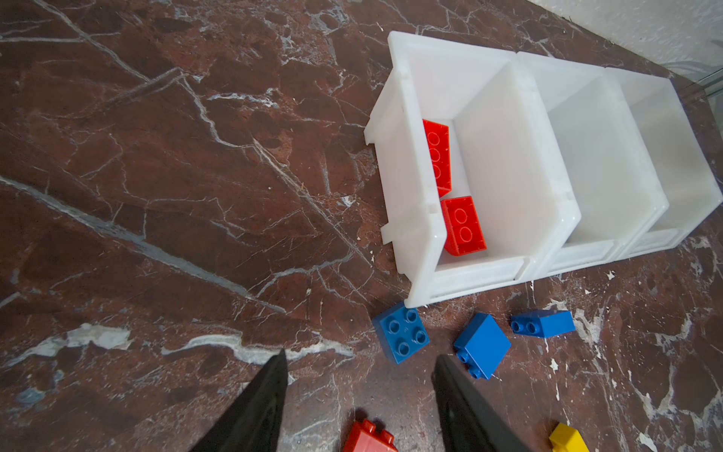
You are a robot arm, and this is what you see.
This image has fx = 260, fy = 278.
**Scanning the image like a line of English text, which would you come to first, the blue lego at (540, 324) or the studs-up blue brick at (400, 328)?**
the studs-up blue brick

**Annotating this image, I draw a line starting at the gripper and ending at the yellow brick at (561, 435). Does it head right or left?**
right

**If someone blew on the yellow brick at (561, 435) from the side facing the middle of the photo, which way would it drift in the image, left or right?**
right

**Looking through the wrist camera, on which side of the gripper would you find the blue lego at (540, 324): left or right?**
right

